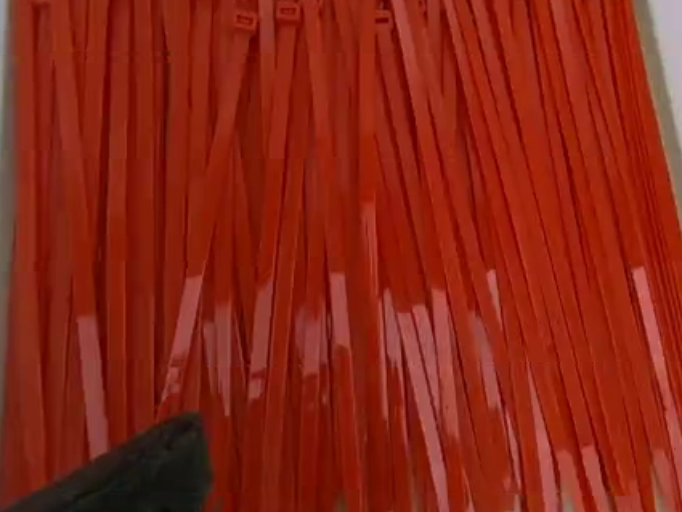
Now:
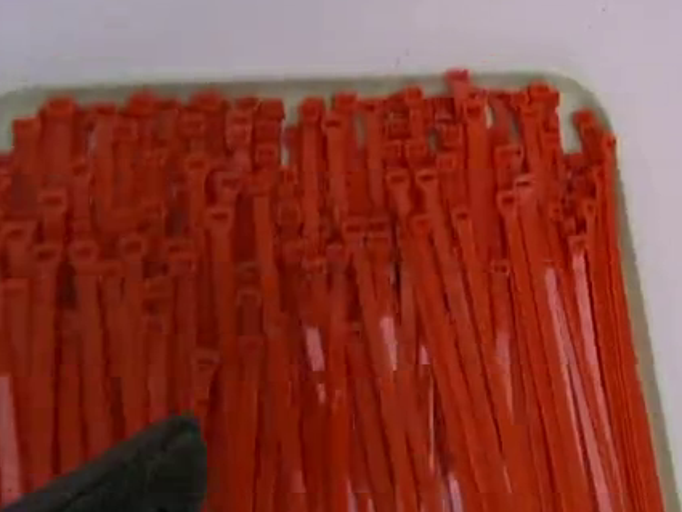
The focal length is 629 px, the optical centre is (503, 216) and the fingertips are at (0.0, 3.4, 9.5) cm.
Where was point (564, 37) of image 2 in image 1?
out of view
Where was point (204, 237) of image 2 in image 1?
out of view
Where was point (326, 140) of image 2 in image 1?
out of view
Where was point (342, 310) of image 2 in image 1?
[372, 1]
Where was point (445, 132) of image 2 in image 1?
out of view
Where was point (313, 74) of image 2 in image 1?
out of view
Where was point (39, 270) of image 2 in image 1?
out of view
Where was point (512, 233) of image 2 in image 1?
out of view
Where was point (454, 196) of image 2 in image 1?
out of view
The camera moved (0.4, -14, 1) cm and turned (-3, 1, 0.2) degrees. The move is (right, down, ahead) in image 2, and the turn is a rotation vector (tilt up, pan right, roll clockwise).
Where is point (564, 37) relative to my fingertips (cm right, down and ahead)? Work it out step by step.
In image 1: out of view, so can't triangulate
Depth ≈ 31.3 cm
Right of the camera = (x - centre x) * depth / focal length = (564 - 503) * 31.3 / 629 = 3.0 cm
Down from the camera = (y - centre y) * depth / focal length = (37 - 216) * 31.3 / 629 = -8.9 cm
From the fingertips = (right, down, depth) - fingertips = (3.0, -8.9, 31.3) - (0.0, 3.4, 9.5) = (3.0, -12.3, 21.8) cm
Between the fingers? no
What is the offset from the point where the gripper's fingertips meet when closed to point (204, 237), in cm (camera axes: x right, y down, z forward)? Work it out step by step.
In image 1: out of view, so can't triangulate
Depth ≈ 23.6 cm
Right of the camera = (x - centre x) * depth / focal length = (204 - 503) * 23.6 / 629 = -11.2 cm
Down from the camera = (y - centre y) * depth / focal length = (237 - 216) * 23.6 / 629 = 0.8 cm
From the fingertips = (right, down, depth) - fingertips = (-11.2, 0.8, 23.6) - (0.0, 3.4, 9.5) = (-11.2, -2.6, 14.1) cm
Between the fingers? no
